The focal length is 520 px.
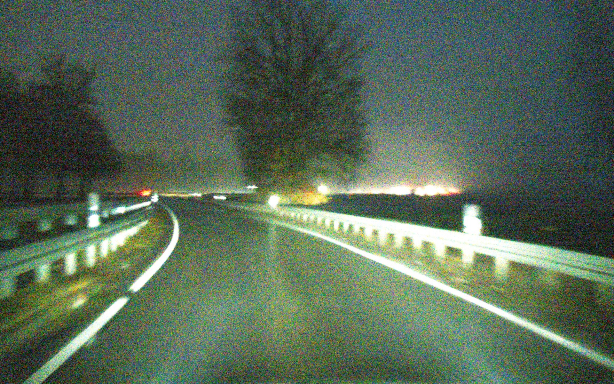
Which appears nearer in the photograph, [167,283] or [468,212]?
[167,283]

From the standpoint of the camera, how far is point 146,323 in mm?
6240

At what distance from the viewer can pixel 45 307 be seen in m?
6.21

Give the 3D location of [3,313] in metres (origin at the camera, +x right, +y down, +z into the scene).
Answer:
(-3.42, 1.32, 5.74)

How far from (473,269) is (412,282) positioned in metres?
1.65

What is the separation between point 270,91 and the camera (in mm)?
30211

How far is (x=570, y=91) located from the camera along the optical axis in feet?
39.3

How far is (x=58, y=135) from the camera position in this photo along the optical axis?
110 ft

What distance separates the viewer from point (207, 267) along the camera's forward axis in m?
10.7

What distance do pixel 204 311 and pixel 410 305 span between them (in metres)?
2.77

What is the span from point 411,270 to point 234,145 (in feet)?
135

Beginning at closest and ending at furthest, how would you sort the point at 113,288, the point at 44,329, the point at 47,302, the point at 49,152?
the point at 44,329 → the point at 47,302 → the point at 113,288 → the point at 49,152

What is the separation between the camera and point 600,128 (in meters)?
11.2

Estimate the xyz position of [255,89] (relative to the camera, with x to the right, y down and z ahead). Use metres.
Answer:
(-3.54, -5.88, 32.13)

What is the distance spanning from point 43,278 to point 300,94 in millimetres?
26557

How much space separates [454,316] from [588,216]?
7.97 m

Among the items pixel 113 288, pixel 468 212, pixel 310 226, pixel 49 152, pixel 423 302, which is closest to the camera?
pixel 423 302

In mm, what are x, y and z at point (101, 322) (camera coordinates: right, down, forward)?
(-2544, 1543, 6251)

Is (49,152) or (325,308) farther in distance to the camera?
(49,152)

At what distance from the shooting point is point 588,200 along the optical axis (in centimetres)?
1259

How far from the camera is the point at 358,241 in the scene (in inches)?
638

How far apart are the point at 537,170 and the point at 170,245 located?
992cm

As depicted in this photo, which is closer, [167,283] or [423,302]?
[423,302]
